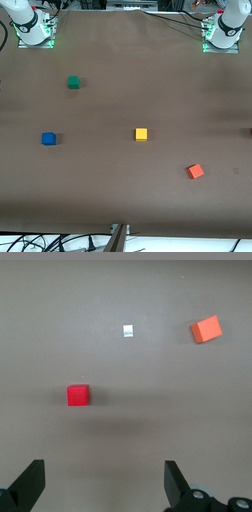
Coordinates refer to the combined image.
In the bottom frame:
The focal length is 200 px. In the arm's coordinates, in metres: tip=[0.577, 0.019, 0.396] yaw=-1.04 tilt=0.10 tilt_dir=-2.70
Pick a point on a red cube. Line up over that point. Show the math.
Red cube: pixel (78, 394)
Going straight down, the gripper lands at: (115, 384)
Error right in the picture ≈ -0.093 m
Error up in the picture ≈ -0.017 m
Picture right, in the arm's axes = (cos(yaw), sin(yaw)) = (cos(-1.04), sin(-1.04)) = (0.506, -0.862)
Picture up, in the arm's axes = (-sin(yaw), cos(yaw)) = (0.862, 0.506)
Move = error right × picture right + error up × picture up = -0.093 × (0.506, -0.862) + (-0.017) × (0.862, 0.506) = (-0.062, 0.072) m
Target = tip + move = (0.577, 0.019) + (-0.062, 0.072) = (0.515, 0.091) m
Length of the move = √((-0.062)² + 0.072²) = 0.095 m
Lined up to begin with (within 0.02 m)? 0.095 ≥ 0.02, so no
